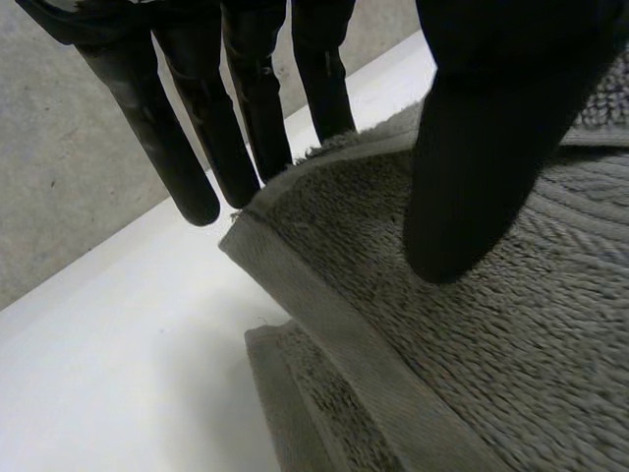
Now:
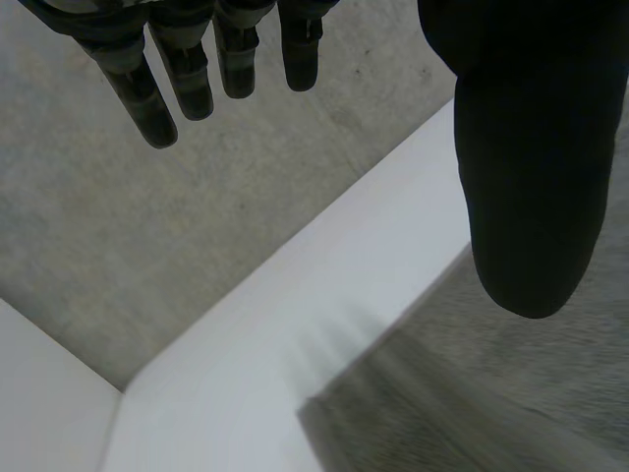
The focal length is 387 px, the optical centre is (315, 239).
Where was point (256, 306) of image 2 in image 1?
[57, 303]
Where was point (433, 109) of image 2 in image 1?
[290, 109]
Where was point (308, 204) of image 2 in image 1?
[145, 190]
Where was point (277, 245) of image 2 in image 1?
[102, 236]
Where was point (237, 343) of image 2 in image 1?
[17, 349]
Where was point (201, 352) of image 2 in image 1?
out of view
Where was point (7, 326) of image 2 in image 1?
out of view
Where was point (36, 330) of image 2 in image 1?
out of view
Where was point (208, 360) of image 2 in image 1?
out of view
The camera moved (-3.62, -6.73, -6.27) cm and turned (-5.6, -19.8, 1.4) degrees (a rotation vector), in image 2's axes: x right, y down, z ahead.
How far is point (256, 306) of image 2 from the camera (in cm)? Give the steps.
Match in image 1: (57, 303)
Lens distortion: small
Corrected for the turn = (57, 303) rotated by (5.6, 19.8, -1.4) degrees = (222, 262)
Parallax in y = 262 - 306 = -44 px
Pixels from centre = 262 - 239 = 23 px
Depth = (focal length · move down - pixels from centre · move ahead) / parallax = (387 · (-6.73) - 23 · (-6.27)) / (-44) = (-2604.51 - (-144.21)) / (-44) = -2460.3 / (-44) = 55.9 cm
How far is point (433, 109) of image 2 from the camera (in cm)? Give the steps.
Match in image 1: (290, 109)
Lens distortion: small
Corrected for the turn = (290, 109) rotated by (5.6, 19.8, -1.4) degrees = (425, 58)
Parallax in y = 58 - 109 = -51 px
Pixels from centre = 58 - 239 = -181 px
Depth = (focal length · move down - pixels from centre · move ahead) / parallax = (387 · (-6.73) - (-181) · (-6.27)) / (-51) = (-2604.51 - 1134.87) / (-51) = -3739.38 / (-51) = 73.3 cm
